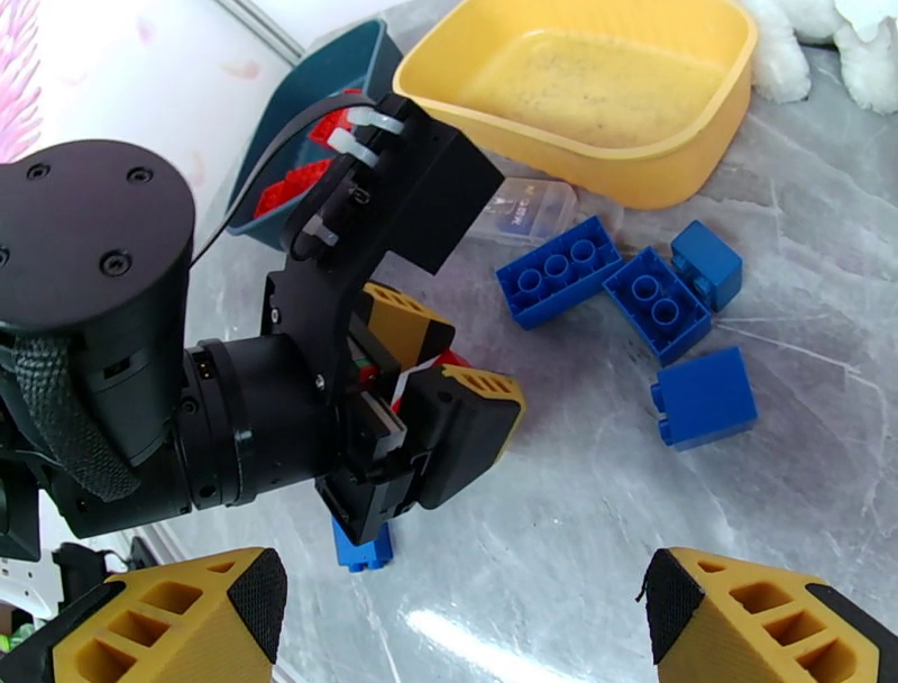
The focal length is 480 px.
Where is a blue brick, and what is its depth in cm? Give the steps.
Position in the image: (566, 271)
Edge pixels: (508, 304), (613, 244)
Apparent span = sqrt((613 - 508)^2 + (304 - 244)^2) = 121 px
Actual span: about 6.3 cm
Depth = focal length * actual span / apparent span = 480 * 6.3 / 121 = 25.0 cm
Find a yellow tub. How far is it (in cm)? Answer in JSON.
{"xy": [619, 98], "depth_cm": 27.7}
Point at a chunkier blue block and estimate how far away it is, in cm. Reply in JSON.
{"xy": [706, 397], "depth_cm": 17.3}
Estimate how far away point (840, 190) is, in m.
0.185
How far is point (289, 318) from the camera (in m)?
0.164
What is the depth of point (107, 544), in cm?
47.1
